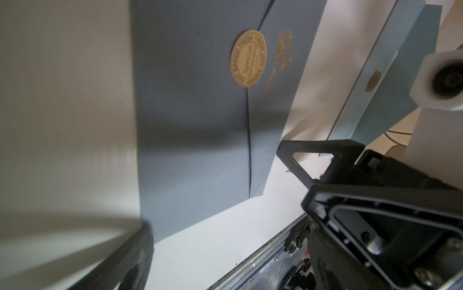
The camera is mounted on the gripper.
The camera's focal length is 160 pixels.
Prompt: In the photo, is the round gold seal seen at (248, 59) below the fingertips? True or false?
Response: False.

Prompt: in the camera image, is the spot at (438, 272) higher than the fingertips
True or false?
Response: False.

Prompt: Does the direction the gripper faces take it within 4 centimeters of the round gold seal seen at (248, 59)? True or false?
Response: false

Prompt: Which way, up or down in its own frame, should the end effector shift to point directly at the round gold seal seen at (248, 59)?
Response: Shift up.

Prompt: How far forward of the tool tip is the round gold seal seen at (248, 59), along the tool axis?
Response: 3.8 centimeters or so.

